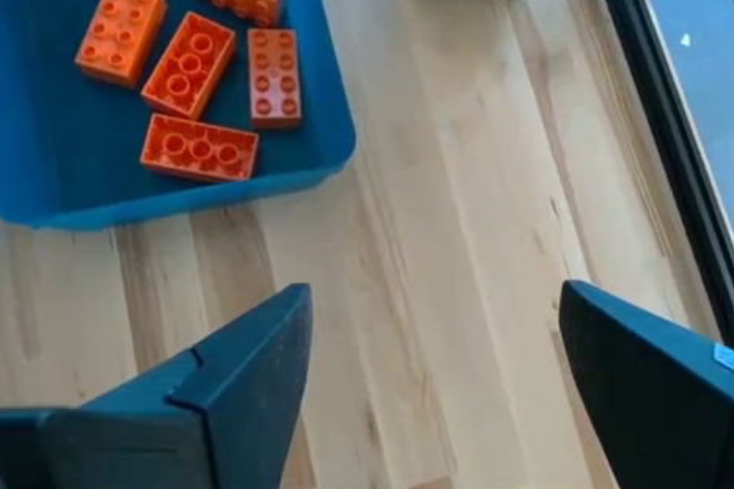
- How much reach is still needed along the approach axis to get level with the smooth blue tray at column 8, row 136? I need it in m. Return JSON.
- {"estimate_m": 0.173}
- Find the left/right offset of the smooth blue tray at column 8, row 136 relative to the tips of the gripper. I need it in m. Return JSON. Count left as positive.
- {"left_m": 0.218}
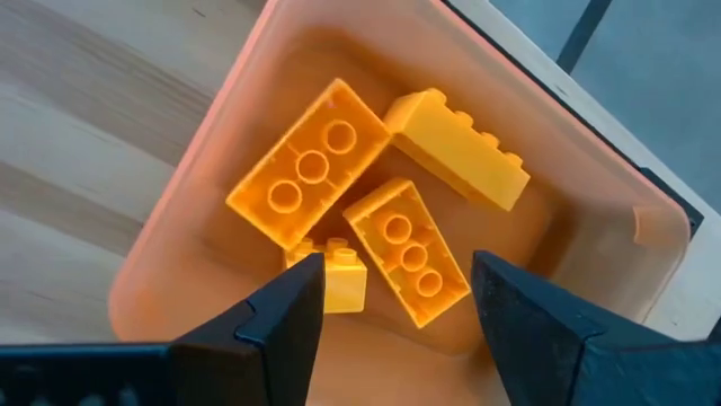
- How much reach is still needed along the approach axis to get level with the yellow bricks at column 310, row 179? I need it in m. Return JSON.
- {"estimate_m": 0.040}
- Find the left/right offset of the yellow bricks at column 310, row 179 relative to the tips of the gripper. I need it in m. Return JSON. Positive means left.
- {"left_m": 0.033}
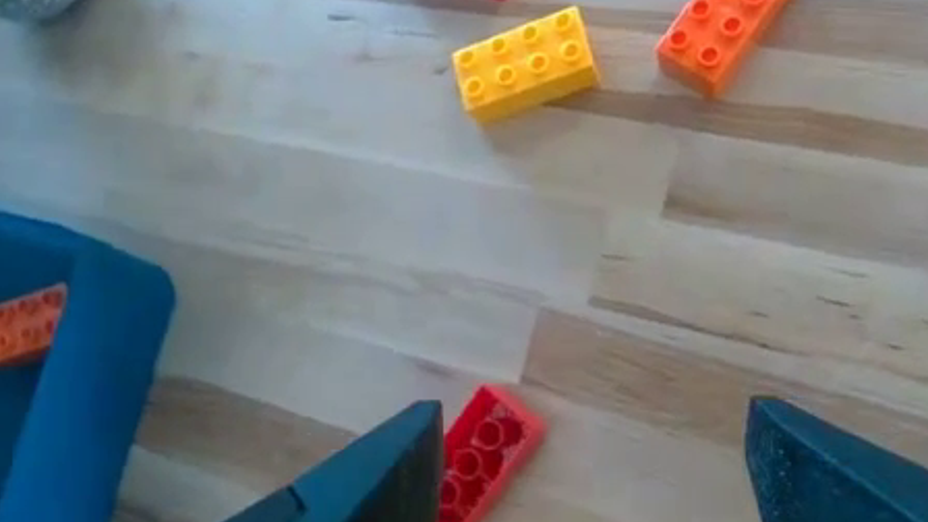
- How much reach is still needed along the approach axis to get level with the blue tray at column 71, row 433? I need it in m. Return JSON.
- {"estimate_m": 0.182}
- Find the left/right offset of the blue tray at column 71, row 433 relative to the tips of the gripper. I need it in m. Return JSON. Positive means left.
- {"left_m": 0.237}
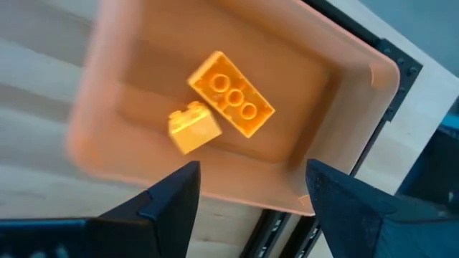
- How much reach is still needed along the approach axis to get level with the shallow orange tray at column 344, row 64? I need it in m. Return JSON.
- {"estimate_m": 0.111}
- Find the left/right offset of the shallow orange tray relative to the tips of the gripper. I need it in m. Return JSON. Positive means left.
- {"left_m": -0.084}
